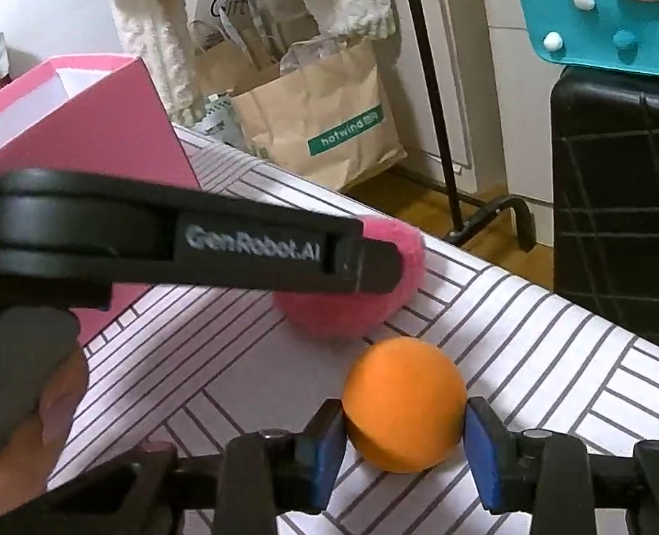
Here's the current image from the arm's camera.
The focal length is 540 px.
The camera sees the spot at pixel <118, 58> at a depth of 0.24 meters.
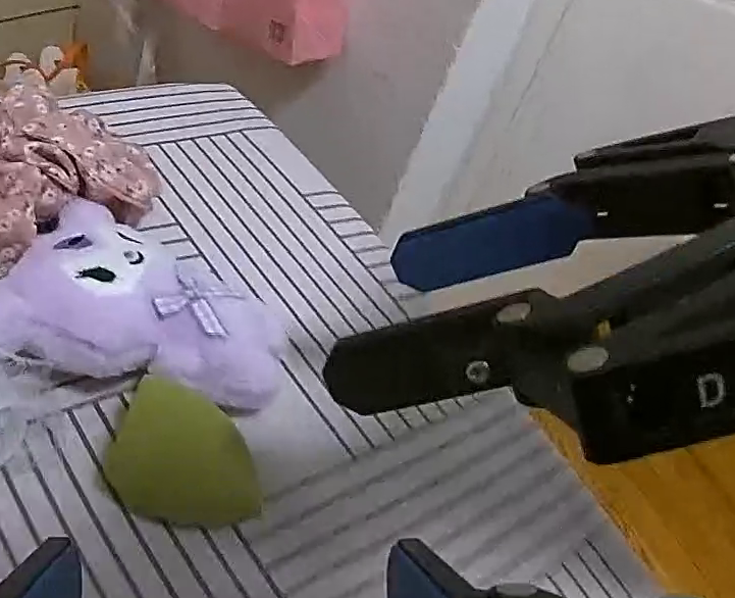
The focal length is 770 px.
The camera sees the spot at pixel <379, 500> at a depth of 0.26 meters.
